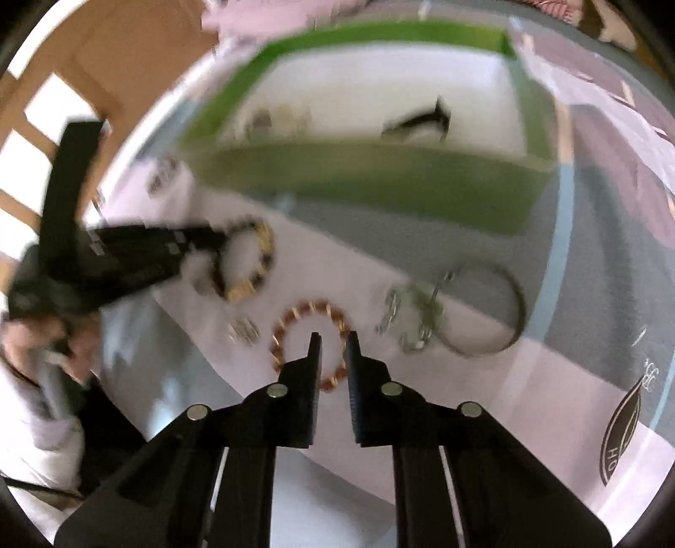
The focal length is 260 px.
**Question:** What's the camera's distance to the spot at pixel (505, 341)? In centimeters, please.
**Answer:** About 12.4 cm.

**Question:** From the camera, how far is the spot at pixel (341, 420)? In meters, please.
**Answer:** It's 0.139 m away.

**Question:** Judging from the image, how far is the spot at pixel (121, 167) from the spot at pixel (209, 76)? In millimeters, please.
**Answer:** Looks like 264 mm.

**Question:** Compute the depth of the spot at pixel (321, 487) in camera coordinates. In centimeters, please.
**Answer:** Roughly 12.6 cm.

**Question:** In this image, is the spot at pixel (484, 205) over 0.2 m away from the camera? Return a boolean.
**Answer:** false

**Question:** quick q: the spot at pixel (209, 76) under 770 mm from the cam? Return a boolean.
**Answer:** true

